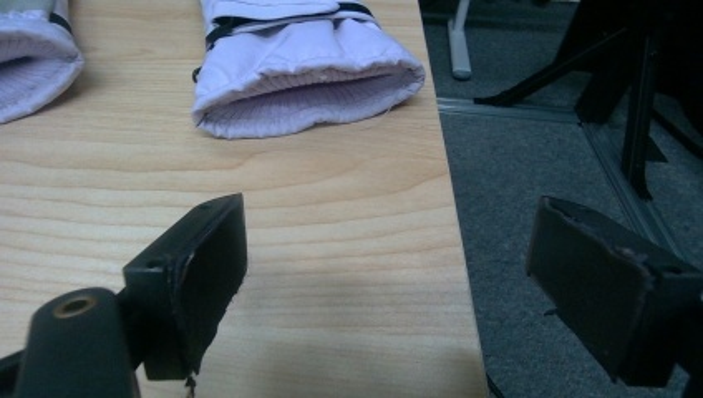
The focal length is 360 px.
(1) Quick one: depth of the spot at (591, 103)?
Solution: about 1182 mm
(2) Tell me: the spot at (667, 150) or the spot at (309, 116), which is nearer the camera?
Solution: the spot at (309, 116)
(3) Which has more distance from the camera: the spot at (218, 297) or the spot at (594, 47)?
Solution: the spot at (594, 47)
